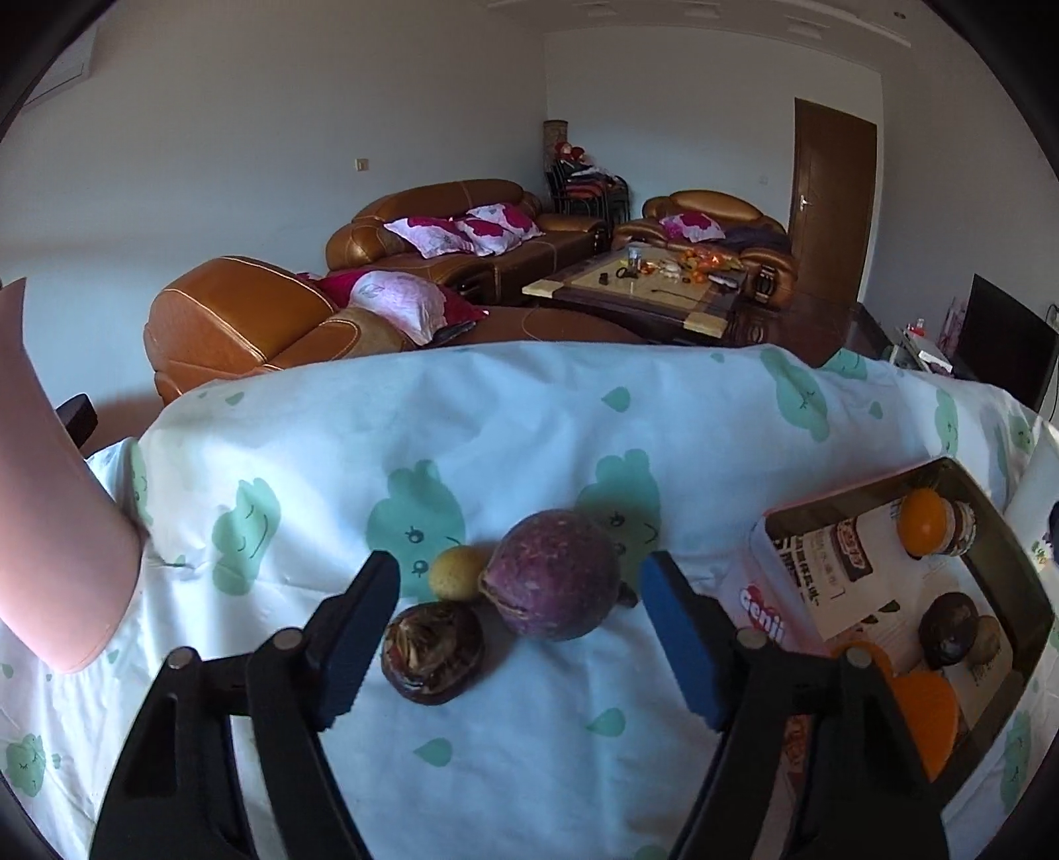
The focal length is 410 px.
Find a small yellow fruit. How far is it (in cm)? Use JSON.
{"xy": [454, 573], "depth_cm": 15.6}
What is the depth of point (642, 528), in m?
0.18
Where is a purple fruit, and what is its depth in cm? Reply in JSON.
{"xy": [555, 574], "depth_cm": 12.4}
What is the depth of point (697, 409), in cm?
17.9
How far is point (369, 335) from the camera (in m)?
0.90
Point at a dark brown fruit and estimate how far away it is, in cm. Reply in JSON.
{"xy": [431, 650], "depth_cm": 12.6}
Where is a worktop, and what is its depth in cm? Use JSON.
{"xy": [462, 424], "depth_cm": 18.3}
